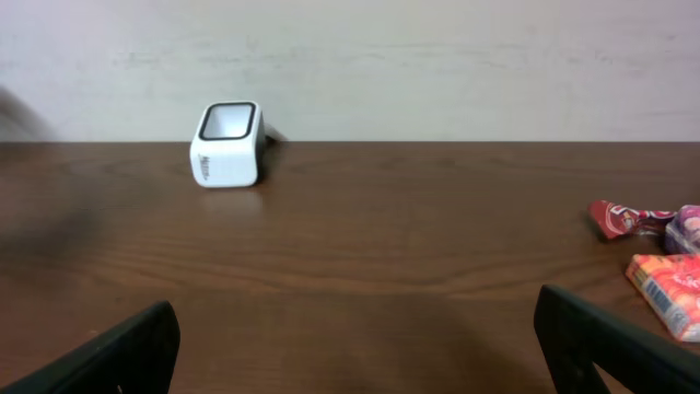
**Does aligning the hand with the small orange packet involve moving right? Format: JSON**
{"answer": true}

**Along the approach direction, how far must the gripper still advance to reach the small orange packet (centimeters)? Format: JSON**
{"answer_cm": 16.6}

